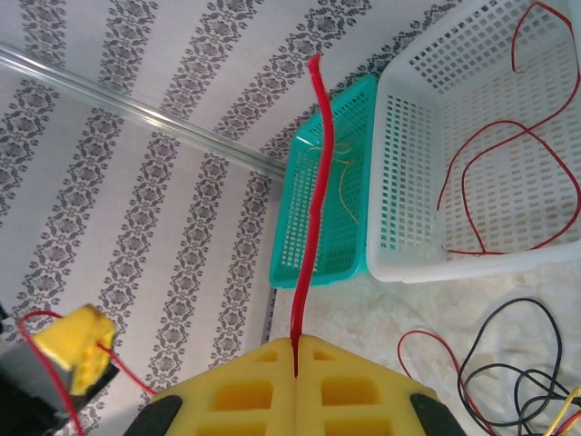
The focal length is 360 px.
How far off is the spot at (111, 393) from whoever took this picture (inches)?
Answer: I'd estimate 28.1 in.
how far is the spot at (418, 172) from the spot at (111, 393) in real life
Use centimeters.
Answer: approx 71.7 cm
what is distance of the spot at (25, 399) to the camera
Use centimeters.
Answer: It's about 24.2 cm away.
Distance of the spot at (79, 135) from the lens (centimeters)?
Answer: Maybe 77.3 cm.
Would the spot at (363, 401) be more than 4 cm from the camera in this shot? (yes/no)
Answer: yes
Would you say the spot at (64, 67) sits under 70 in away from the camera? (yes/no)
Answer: yes
